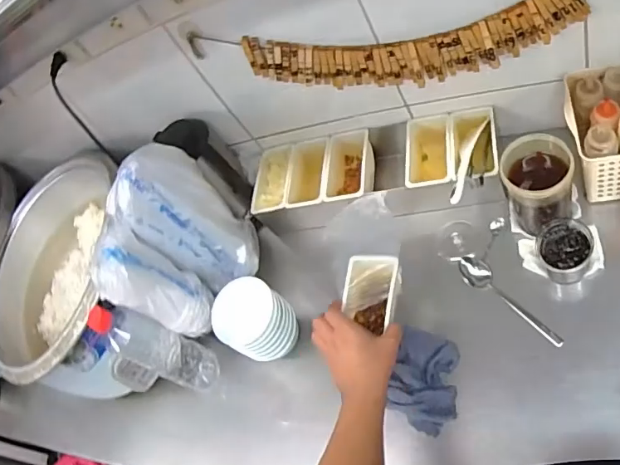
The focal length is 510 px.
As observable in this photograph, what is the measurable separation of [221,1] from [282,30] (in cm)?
10.2

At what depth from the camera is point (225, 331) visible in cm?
77.8

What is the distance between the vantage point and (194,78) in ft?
2.786

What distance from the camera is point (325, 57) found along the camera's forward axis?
73.1 centimetres

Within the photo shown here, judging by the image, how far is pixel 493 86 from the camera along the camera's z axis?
774mm

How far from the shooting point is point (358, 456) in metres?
0.510

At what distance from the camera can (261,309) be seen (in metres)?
0.765

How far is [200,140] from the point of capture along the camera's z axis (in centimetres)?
85.2

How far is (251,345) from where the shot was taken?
2.459 ft

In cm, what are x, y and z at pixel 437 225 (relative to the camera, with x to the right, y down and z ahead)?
(20.4, -1.1, 80.2)

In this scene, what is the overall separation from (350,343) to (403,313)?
24.1cm

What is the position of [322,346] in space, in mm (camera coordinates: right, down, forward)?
(12, 147, 658)

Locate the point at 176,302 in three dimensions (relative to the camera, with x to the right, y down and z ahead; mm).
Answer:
(-214, 106, 779)

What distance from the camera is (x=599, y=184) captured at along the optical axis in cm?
65.8

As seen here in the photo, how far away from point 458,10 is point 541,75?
0.219m
